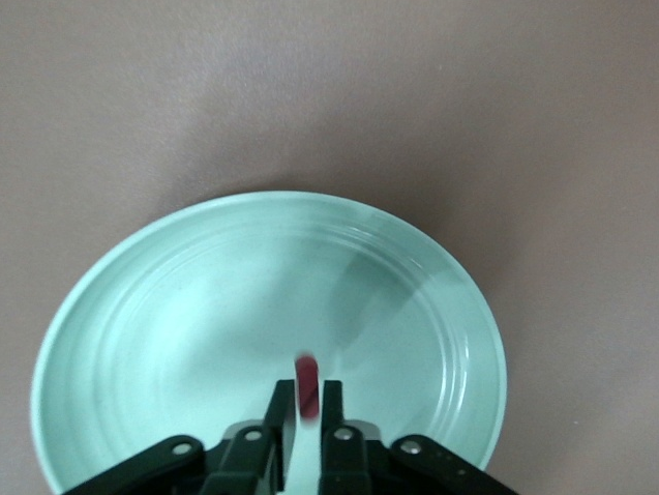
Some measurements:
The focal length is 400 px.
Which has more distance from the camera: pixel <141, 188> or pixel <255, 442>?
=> pixel <141, 188>
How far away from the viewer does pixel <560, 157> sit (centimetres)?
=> 18.2
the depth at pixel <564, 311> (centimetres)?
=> 20.1
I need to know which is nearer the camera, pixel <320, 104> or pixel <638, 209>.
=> pixel <320, 104>
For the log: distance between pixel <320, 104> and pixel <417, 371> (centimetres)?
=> 12.9
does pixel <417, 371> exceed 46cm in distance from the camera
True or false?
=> false
